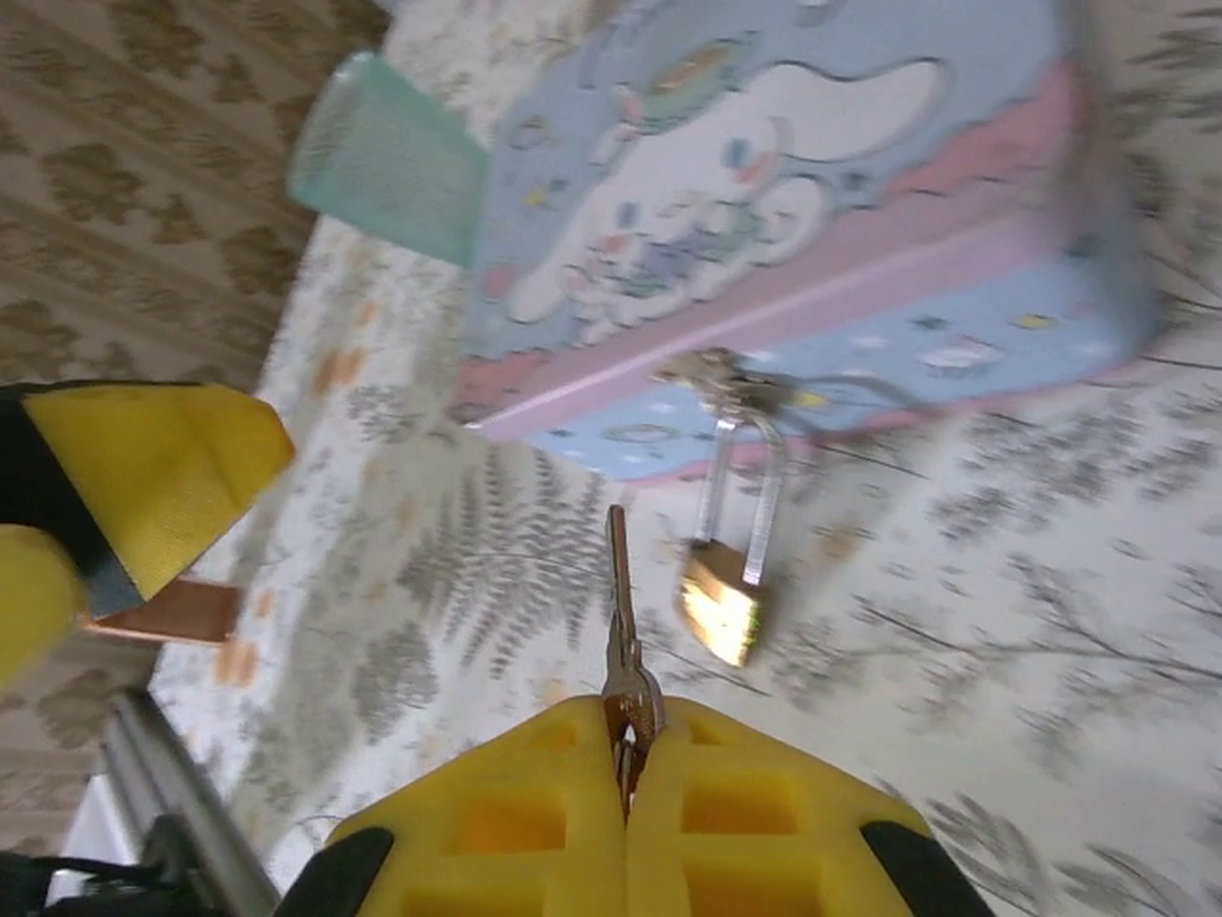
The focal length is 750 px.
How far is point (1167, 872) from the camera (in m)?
0.138
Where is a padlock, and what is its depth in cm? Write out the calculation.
Position in the image: (722, 593)
Edges: (697, 526), (766, 542)
Size in pixels = √((766 − 697)² + (542 − 526)²) = 71 px
True size ≈ 2.0 cm
Depth = focal length × true size / size in pixels = 750 × 2.0 / 71 = 21.1 cm
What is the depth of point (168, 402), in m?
0.178
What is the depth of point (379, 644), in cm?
36.4
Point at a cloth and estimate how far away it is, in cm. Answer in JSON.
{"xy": [995, 639], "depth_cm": 17.0}
